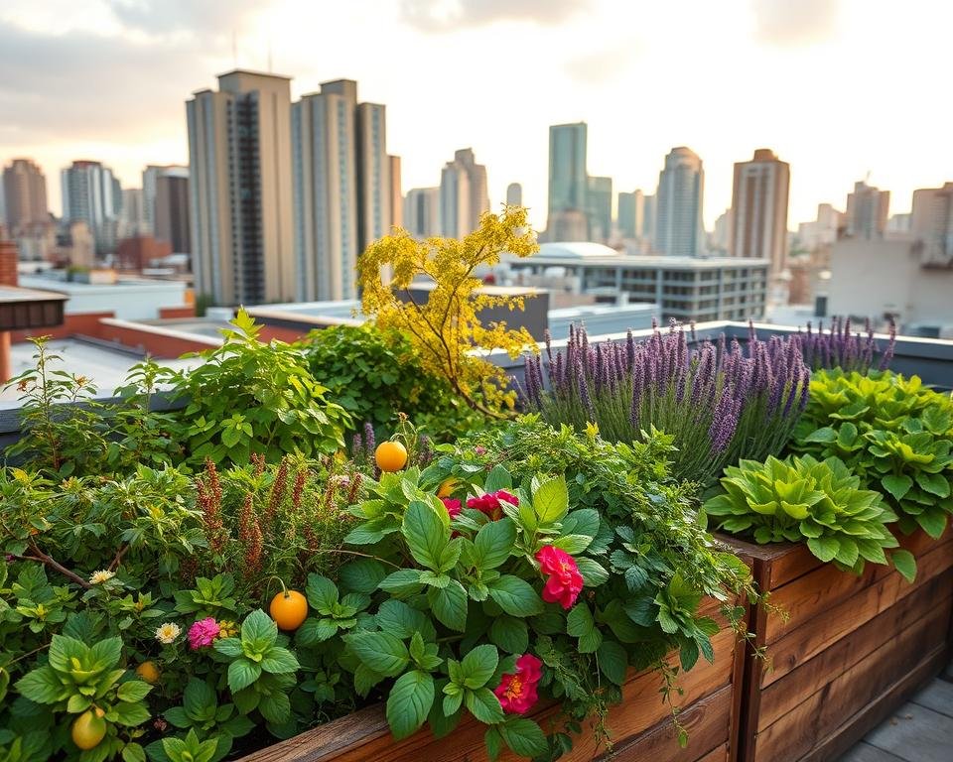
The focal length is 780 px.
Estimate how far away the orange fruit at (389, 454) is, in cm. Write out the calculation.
Endpoints: (374, 456), (408, 456)
True size ≈ 8.3 cm
Apparent size = 408 - 374 = 34 px
Distance = focal length * true size / apparent size = 780 * 8.3 / 34 = 190.4 cm
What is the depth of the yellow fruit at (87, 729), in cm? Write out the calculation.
Endpoints: (89, 709), (88, 750)
True size ≈ 5.8 cm
Apparent size = sqrt((89 - 88)^2 + (750 - 709)^2) = 41 px
Distance = focal length * true size / apparent size = 780 * 5.8 / 41 = 110.3 cm
